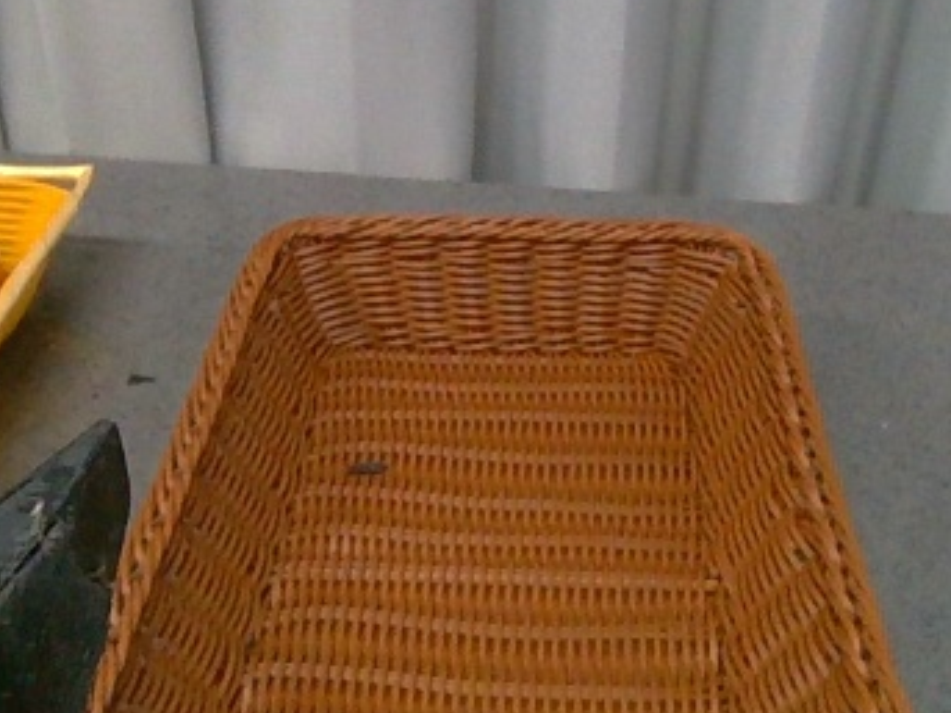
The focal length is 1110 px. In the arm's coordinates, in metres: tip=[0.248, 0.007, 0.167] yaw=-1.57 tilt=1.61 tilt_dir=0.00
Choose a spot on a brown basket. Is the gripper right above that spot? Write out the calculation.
Brown basket: pixel (497, 547)
Spot straight below the gripper: below the picture
Error right in the picture: about -0.002 m
Error up in the picture: about 0.239 m
Picture right, in the arm's axes = (cos(yaw), sin(yaw)) = (cos(-1.57), sin(-1.57)) = (0.001, -1.000)
Picture up, in the arm's axes = (-sin(yaw), cos(yaw)) = (1.000, 0.001)
Move = error right * picture right + error up * picture up = -0.002 * (0.001, -1.000) + 0.239 * (1.000, 0.001) = (0.239, 0.002) m
New position = tip + move = (0.248, 0.007) + (0.239, 0.002) = (0.487, 0.009) m
Length of the move = sqrt(0.239^2 + 0.002^2) = 0.239 m
Lined up (within 0.02 m)? 0.239 >= 0.02, so no
